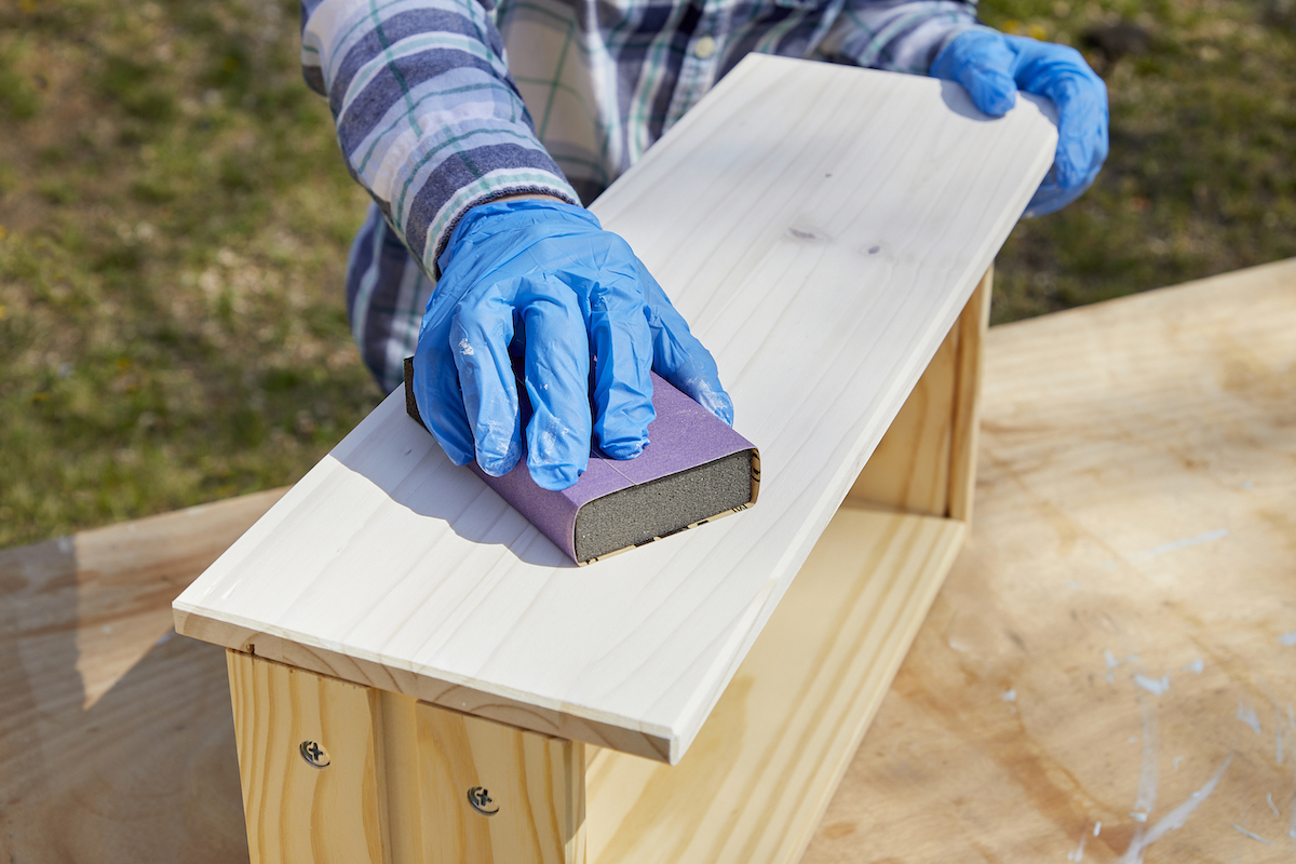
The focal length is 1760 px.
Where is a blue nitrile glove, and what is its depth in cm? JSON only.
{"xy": [558, 350], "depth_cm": 65.6}
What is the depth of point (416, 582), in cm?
63.0
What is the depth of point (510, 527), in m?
0.657
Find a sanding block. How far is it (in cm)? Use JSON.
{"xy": [637, 485], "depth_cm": 63.3}
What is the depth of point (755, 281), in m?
0.786
